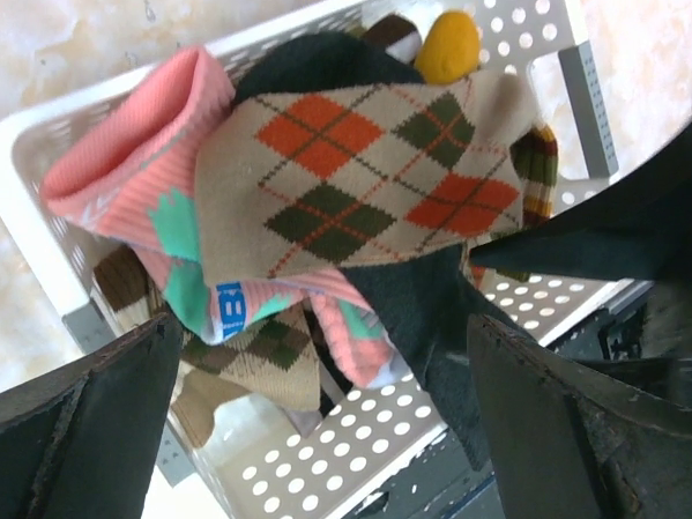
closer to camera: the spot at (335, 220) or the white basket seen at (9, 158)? The white basket seen at (9, 158)
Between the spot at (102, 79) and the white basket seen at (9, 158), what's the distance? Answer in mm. Approx. 103 millimetres
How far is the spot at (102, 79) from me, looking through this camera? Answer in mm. Approx. 237 millimetres
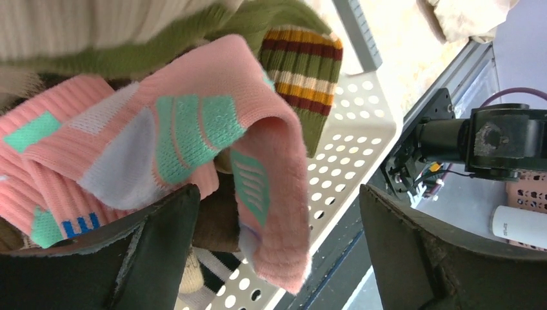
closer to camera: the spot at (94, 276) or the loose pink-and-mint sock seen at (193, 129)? The spot at (94, 276)
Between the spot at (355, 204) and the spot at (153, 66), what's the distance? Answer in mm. Approx. 276 millimetres
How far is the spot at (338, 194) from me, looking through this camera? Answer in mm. Approx. 226 millimetres
